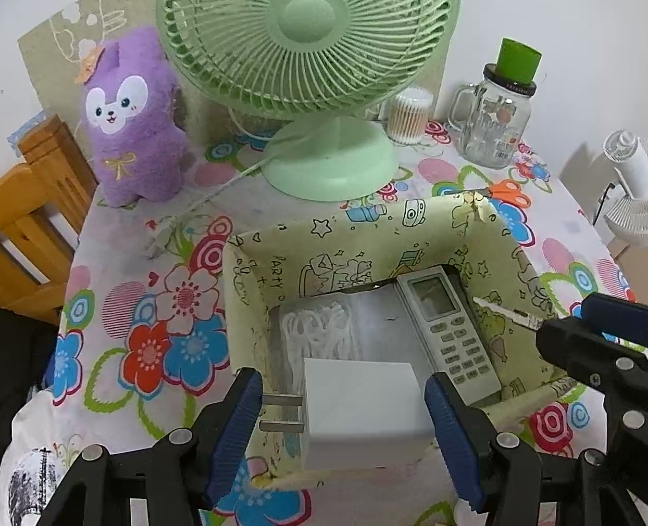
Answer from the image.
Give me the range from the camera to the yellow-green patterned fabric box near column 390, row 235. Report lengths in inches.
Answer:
8.9 in.
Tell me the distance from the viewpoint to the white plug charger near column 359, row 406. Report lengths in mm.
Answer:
99 mm.
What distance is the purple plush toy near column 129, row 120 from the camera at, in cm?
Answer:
28.6 cm.
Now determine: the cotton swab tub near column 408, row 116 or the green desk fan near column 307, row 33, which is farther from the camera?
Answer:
The cotton swab tub.
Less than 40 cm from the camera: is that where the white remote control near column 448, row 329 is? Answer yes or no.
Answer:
Yes.
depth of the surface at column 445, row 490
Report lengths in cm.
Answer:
18.5 cm.
